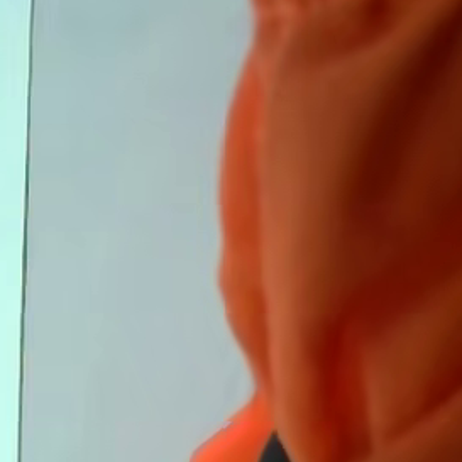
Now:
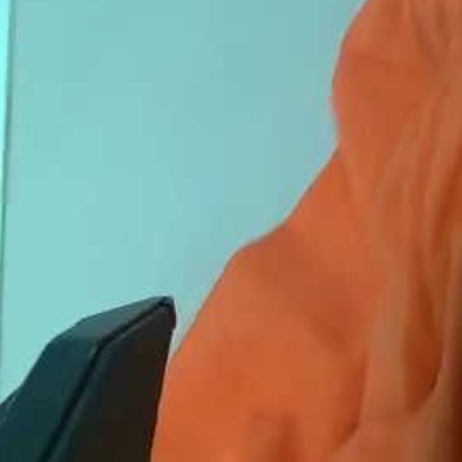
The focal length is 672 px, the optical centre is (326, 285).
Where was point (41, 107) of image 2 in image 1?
[49, 243]
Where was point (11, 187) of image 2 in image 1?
[20, 323]
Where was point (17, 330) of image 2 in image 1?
out of view
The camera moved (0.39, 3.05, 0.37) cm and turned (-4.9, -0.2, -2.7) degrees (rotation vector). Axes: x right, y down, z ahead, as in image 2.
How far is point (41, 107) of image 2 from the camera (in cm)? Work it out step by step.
Same point in image 1: (49, 243)
Lens distortion: small
Corrected for the turn = (49, 243) rotated by (4.9, 0.2, 2.7) degrees = (53, 172)
Parallax in y = 172 - 107 = 65 px
Pixels from centre = 172 - 285 = -113 px
Depth = (focal length · move down - pixels from centre · move ahead) / parallax = (672 · 3.05 - (-113) · 0.37) / 65 = (2049.6 - (-41.81)) / 65 = 2091.41 / 65 = 32.2 cm
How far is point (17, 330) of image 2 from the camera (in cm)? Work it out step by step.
Same point in image 1: out of view, so can't triangulate
Depth by eye ≈ 28.7 cm
